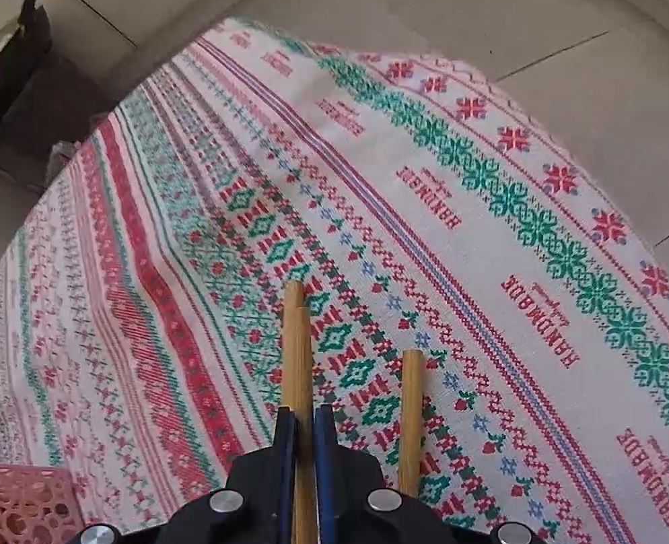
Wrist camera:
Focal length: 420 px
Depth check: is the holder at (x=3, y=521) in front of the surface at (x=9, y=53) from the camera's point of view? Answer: yes
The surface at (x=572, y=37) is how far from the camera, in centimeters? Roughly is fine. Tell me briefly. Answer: The z-distance from the camera to the surface at (x=572, y=37) is 47 cm.
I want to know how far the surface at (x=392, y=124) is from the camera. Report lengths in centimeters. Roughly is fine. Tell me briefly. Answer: From the viewpoint of this photo, the surface at (x=392, y=124) is 20 cm away.
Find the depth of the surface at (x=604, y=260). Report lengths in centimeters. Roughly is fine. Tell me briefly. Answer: Seen from the camera, the surface at (x=604, y=260) lies at a depth of 13 cm.
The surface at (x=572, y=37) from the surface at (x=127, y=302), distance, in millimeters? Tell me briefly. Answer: The distance of the surface at (x=572, y=37) from the surface at (x=127, y=302) is about 659 mm.
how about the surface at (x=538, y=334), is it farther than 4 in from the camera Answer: yes
